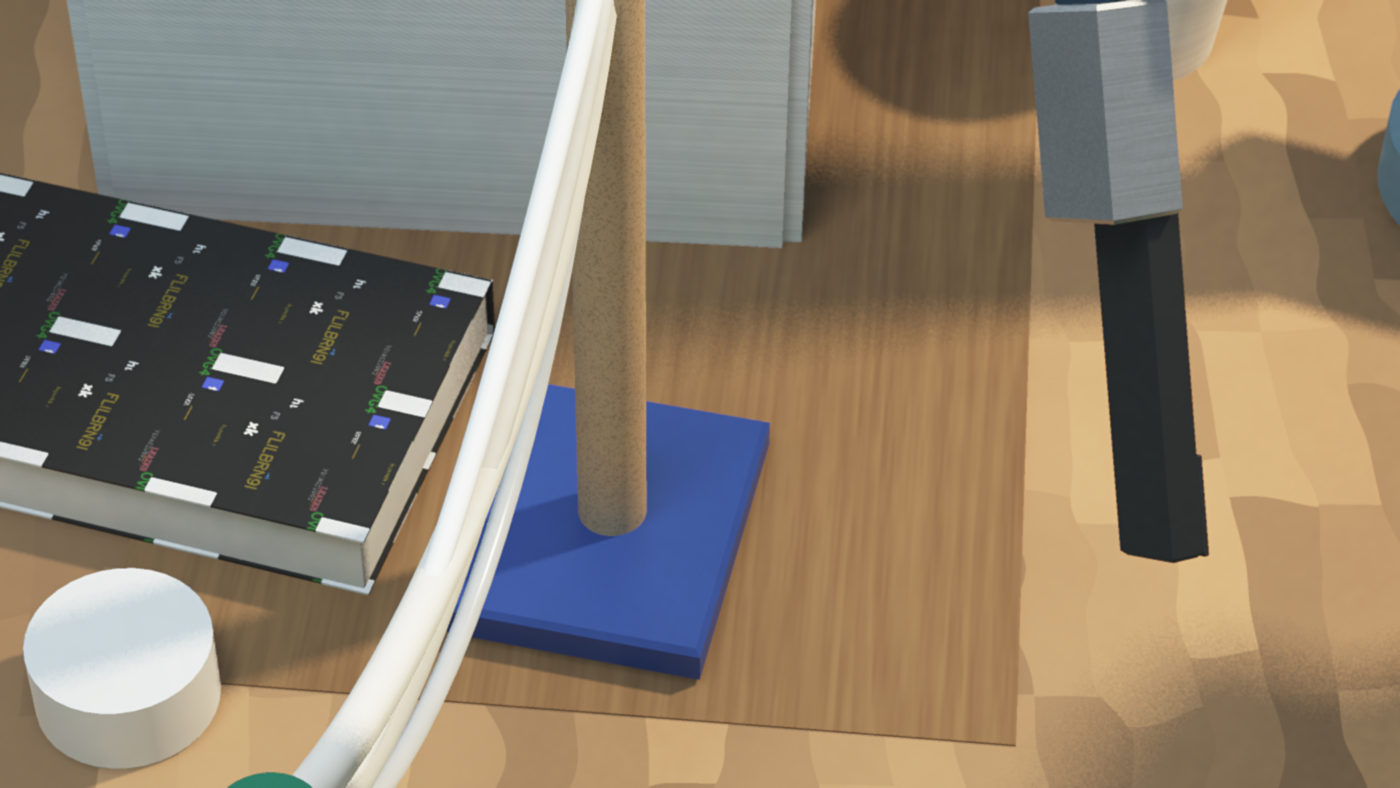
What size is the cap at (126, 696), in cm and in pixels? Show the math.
Real size ≈ 6.5 cm
Endpoints: (106, 571), (138, 766)
Size in pixels = √((138 - 106)² + (766 - 571)²) = 198 px
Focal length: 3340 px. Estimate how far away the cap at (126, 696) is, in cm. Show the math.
Depth = focal length · real size / size in pixels = 3340 · 6.5 / 198 = 109.6 cm
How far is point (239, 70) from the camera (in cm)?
117.2
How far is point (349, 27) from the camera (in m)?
1.155
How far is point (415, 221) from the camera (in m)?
1.220
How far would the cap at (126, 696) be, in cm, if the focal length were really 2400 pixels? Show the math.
Depth = focal length · real size / size in pixels = 2400 · 6.5 / 198 = 78.8 cm
